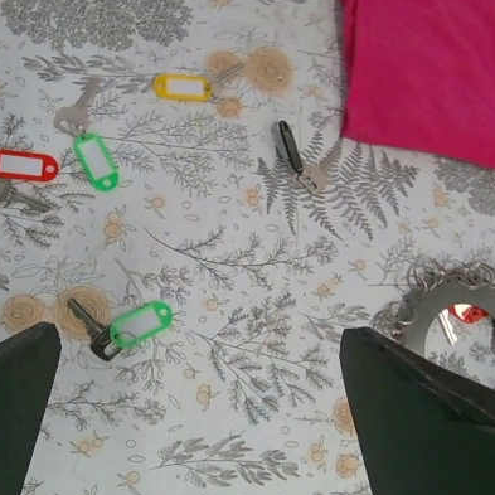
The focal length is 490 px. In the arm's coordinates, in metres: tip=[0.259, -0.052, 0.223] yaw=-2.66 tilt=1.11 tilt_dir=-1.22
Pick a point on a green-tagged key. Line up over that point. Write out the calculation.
Green-tagged key: pixel (90, 149)
Going straight down, the gripper lands at: (128, 363)
Offset right in the picture ≈ -0.036 m
Offset up in the picture ≈ 0.161 m
Picture right, in the arm's axes = (cos(yaw), sin(yaw)) = (cos(-2.66), sin(-2.66)) = (-0.886, -0.463)
Picture up, in the arm's axes = (-sin(yaw), cos(yaw)) = (0.463, -0.886)
Move = offset right × picture right + offset up × picture up = -0.036 × (-0.886, -0.463) + 0.161 × (0.463, -0.886) = (0.106, -0.126) m
New position = tip + move = (0.259, -0.052) + (0.106, -0.126) = (0.365, -0.178) m
Distance to move = √(0.106² + (-0.126)²) = 0.165 m
Lined up before the move (within 0.02 m)? 0.165 ≥ 0.02, so no
